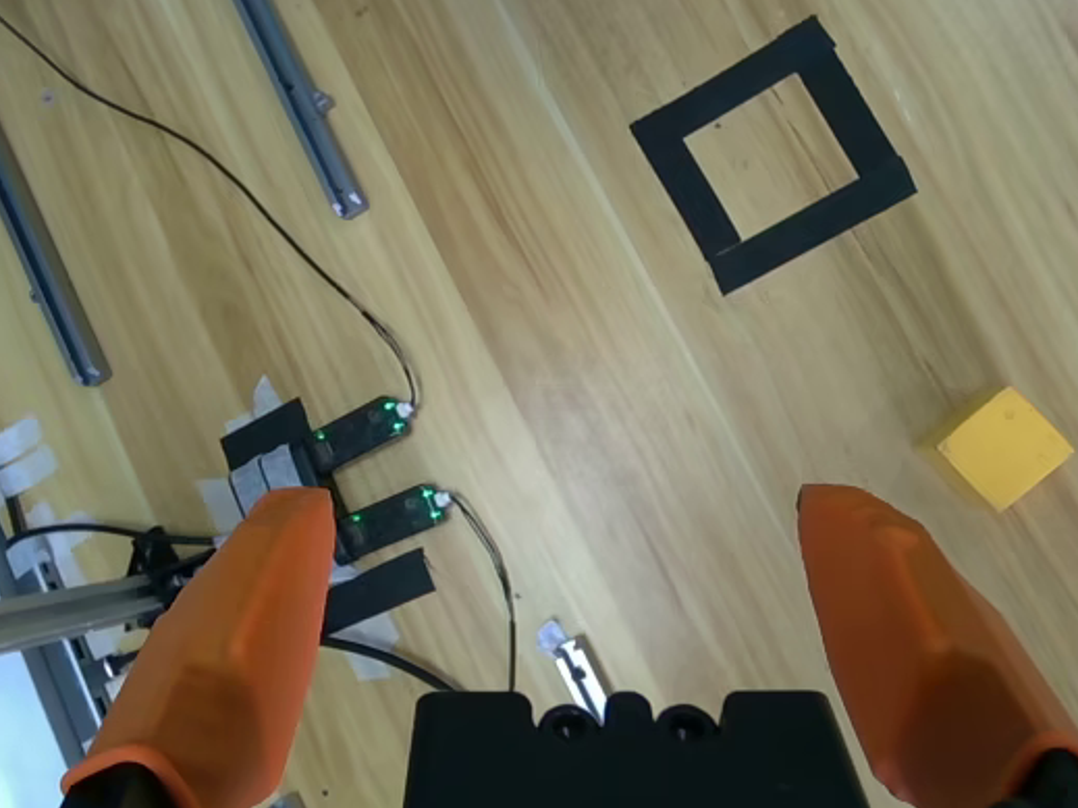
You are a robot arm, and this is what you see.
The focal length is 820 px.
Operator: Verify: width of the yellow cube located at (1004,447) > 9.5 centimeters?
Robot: no
